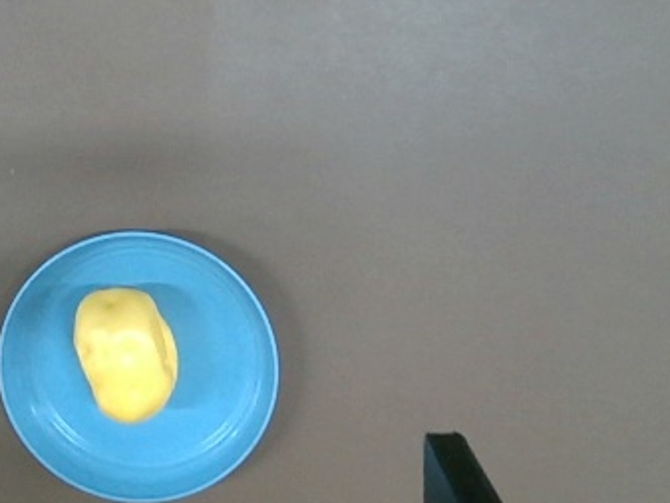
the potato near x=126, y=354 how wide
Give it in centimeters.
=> 6.2
